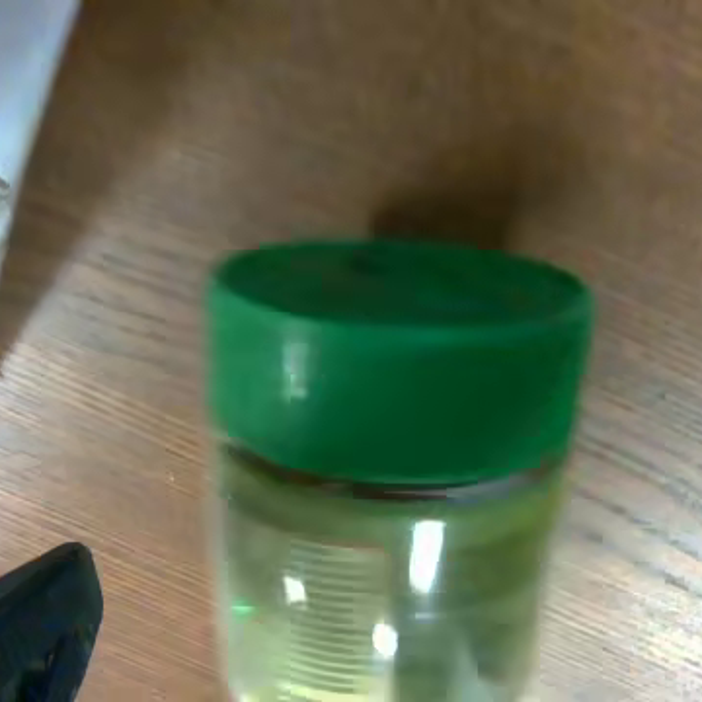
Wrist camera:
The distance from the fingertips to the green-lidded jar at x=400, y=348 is 1.4 inches.
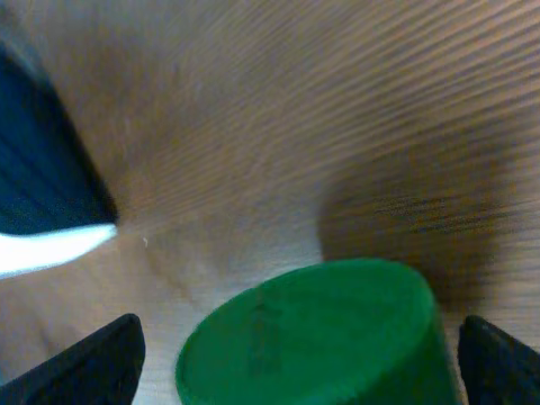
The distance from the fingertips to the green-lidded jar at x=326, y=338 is 0.5 inches.
